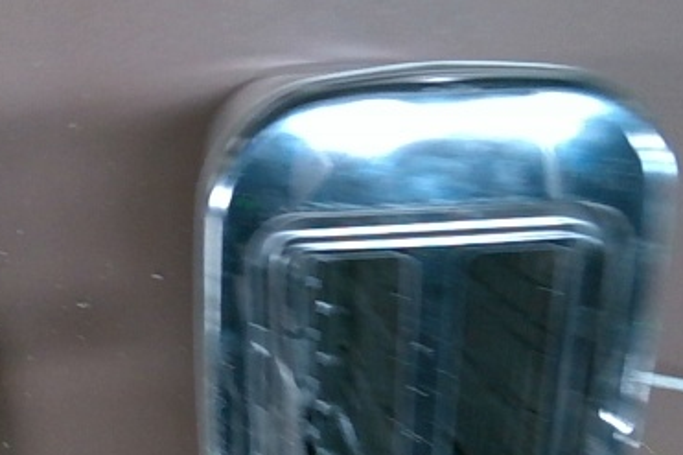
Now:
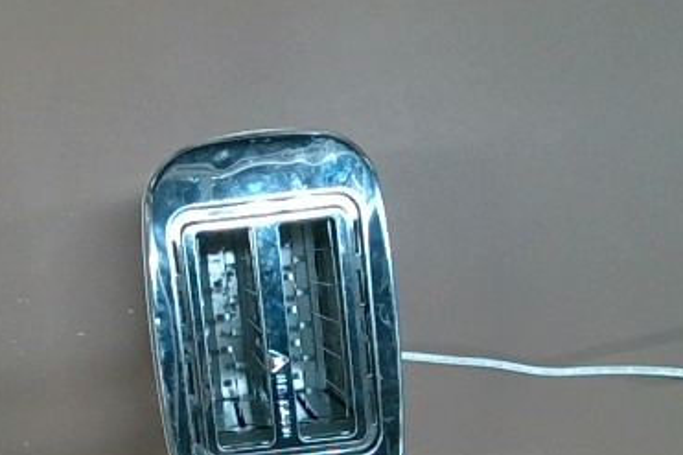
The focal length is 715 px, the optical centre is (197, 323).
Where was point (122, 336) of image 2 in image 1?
[144, 311]
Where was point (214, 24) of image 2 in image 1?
out of view
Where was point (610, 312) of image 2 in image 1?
out of view
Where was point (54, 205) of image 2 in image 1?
[46, 109]
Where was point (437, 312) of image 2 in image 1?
hidden
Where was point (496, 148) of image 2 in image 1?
out of view
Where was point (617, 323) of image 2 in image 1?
out of view
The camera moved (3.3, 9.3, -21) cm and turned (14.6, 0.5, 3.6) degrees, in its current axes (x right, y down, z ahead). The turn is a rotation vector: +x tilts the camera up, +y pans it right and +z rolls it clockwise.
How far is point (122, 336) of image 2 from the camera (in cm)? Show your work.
In image 1: (144, 311)
Lens distortion: small
Without the rotation = (144, 311) rotated by (-14.6, -0.5, -3.6) degrees = (141, 500)
Parallax in y = 500 − 336 = 164 px
Pixels from centre = 500 − 323 = 177 px
Depth = (focal length × move down − pixels from centre × move ahead) / parallax = (715 × 9.3 − 177 × (-21)) / 164 = (6649.5 − (-3717)) / 164 = 10366.5 / 164 = 63.2 cm
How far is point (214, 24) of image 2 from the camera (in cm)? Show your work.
In image 1: out of view, so can't triangulate
Depth by eye ≈ 61.0 cm
